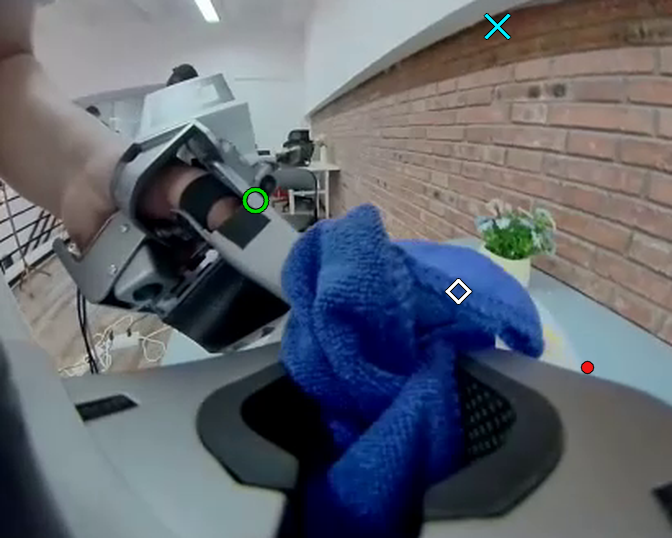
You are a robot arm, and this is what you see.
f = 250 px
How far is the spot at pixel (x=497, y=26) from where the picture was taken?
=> 37.8 centimetres
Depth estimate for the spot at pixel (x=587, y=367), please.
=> 26.1 centimetres
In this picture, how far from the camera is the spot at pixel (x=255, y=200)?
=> 11.4 centimetres
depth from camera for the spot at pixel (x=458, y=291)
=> 6.9 centimetres
